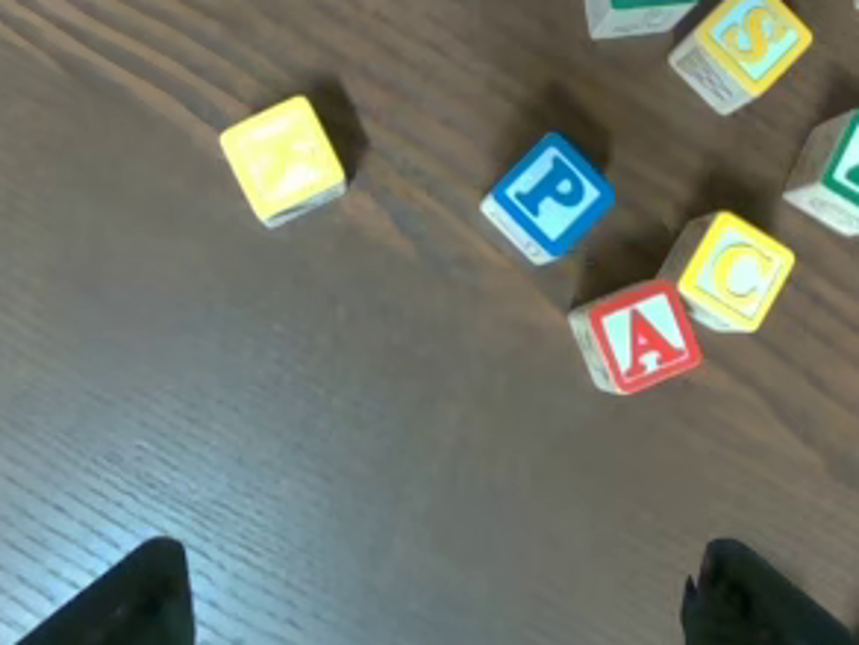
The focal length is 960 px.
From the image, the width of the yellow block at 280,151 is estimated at 3cm.
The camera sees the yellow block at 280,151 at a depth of 30cm.
